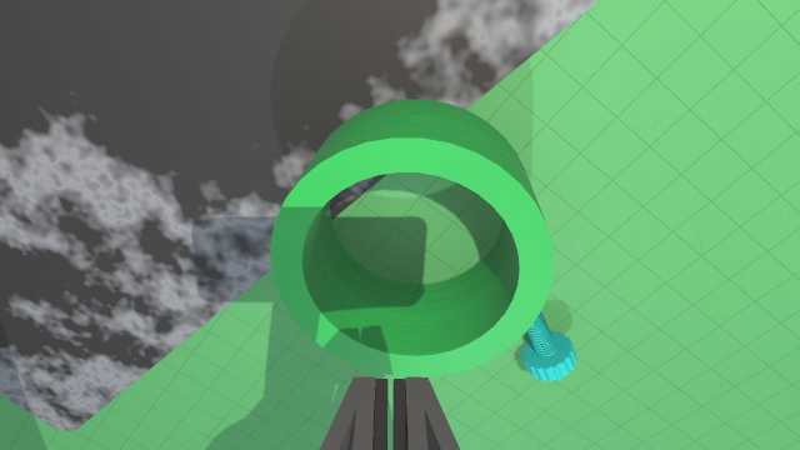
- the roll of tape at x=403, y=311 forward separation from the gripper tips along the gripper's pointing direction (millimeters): 104
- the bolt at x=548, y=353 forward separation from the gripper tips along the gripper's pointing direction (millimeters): 107
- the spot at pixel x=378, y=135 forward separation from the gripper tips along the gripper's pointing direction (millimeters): 76
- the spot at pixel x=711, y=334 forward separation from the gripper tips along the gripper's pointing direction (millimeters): 116
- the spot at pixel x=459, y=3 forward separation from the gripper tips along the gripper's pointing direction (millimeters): 113
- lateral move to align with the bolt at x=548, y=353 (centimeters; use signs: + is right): 7.2
